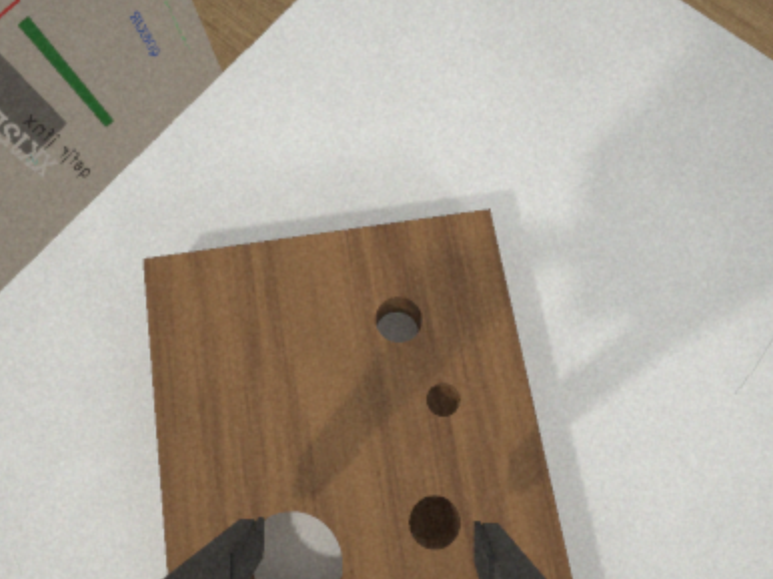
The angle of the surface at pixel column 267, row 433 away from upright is 90 deg.
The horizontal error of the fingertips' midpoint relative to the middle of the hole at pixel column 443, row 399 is 51 mm.
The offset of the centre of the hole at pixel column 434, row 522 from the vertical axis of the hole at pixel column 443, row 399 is 42 mm.
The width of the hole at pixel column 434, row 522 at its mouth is 18 mm.
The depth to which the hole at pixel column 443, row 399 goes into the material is 9 mm.
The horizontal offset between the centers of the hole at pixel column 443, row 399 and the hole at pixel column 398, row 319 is 34 mm.
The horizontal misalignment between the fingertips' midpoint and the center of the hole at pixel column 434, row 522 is 22 mm.
